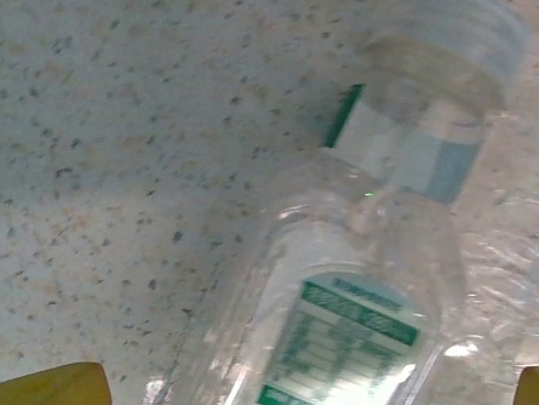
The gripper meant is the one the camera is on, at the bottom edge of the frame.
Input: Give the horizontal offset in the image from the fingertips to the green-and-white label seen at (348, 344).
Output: 0.8 centimeters right
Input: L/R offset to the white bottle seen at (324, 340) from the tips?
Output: 0.3 centimeters right
